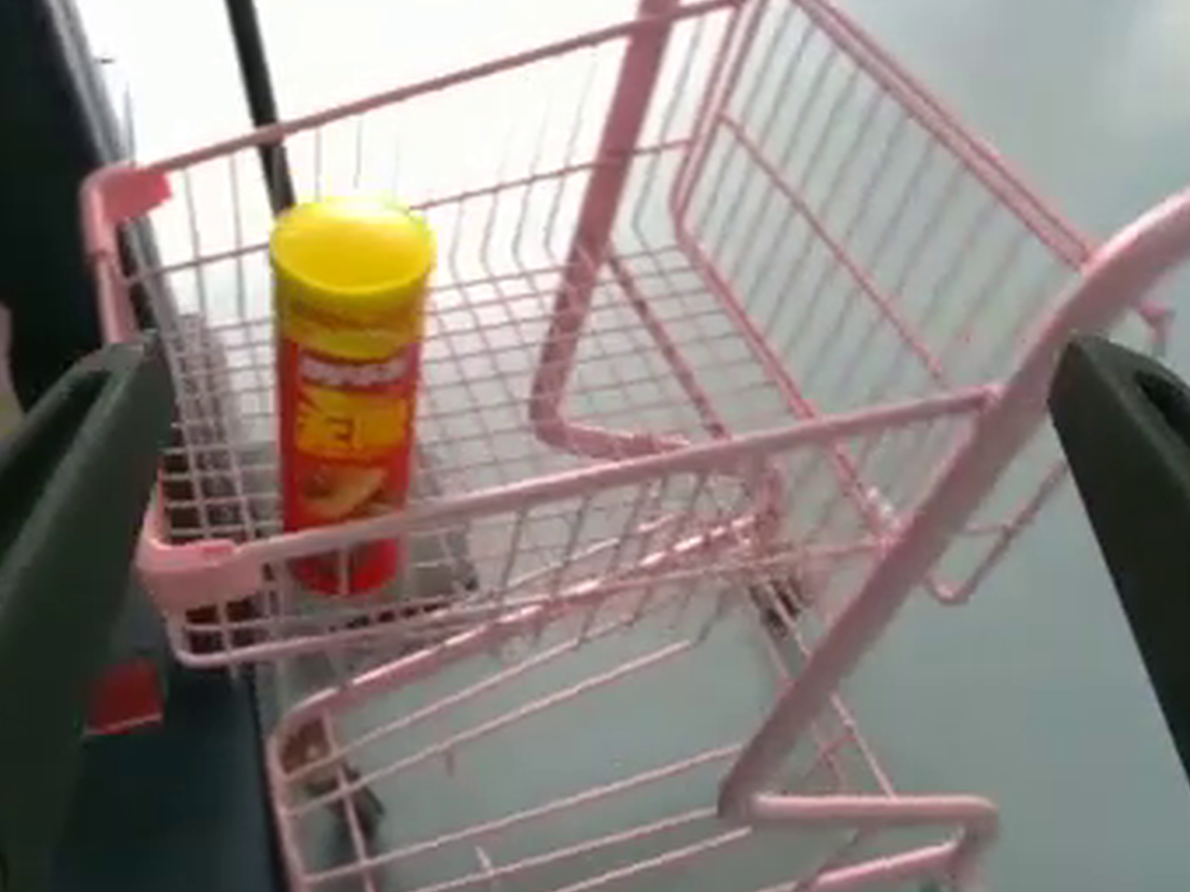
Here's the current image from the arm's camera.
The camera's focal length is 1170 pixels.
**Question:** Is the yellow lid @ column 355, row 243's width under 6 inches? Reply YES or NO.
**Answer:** YES

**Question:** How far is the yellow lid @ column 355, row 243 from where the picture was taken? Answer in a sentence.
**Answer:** The depth is 19.5 inches.

